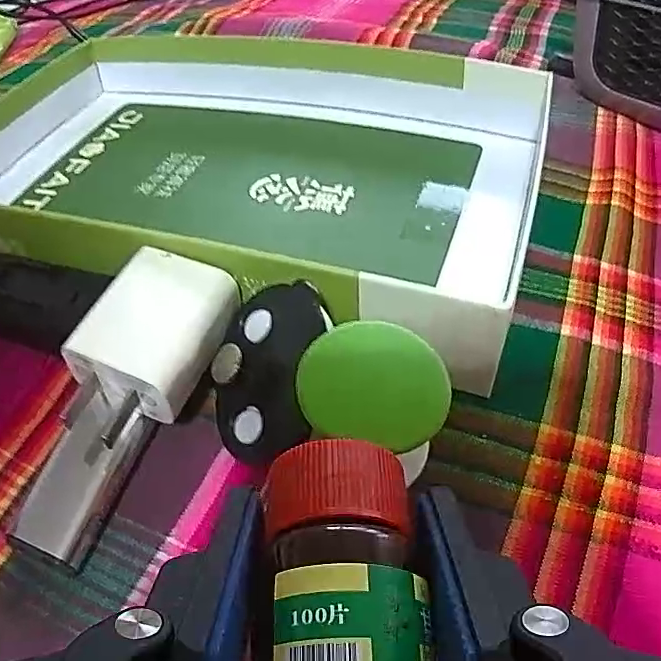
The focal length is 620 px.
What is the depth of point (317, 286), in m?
0.155
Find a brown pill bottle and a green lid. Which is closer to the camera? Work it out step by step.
Brown pill bottle: at (345, 657), depth: about 8.0 cm
Green lid: at (373, 381), depth: about 13.2 cm
Compare the depths: 8.0 < 13.2
Closer: brown pill bottle
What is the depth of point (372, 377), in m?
0.132
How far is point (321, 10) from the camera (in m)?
0.391
